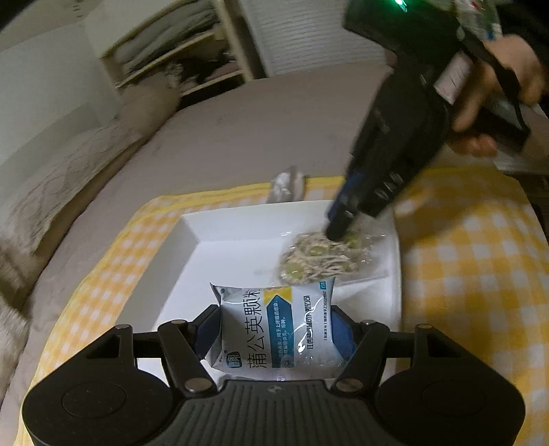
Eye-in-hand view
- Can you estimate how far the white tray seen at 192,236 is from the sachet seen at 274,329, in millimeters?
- I get 251 mm.
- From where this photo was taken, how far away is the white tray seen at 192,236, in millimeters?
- Looks like 349 mm.
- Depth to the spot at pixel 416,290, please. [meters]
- Close to 0.209 m.
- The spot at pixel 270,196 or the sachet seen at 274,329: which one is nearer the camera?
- That's the sachet seen at 274,329.
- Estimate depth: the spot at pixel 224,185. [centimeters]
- Looks like 46.3 cm.
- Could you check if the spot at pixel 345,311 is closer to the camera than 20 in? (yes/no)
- Yes
